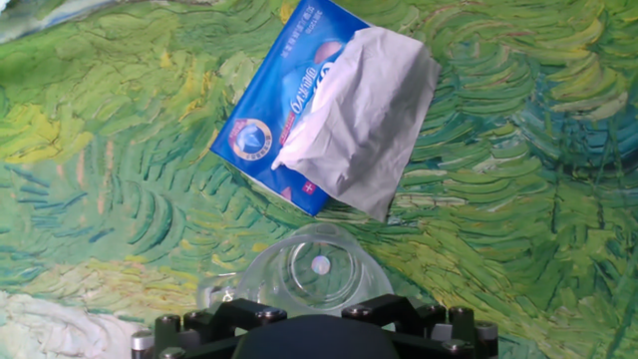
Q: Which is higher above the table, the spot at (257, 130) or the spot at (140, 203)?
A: spot at (257, 130)
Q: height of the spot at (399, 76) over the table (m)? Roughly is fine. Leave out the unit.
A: 0.04
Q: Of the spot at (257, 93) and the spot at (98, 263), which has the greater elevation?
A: spot at (257, 93)
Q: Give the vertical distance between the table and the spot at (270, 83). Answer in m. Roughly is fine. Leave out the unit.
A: 0.04
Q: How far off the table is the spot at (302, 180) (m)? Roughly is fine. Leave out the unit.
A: 0.05
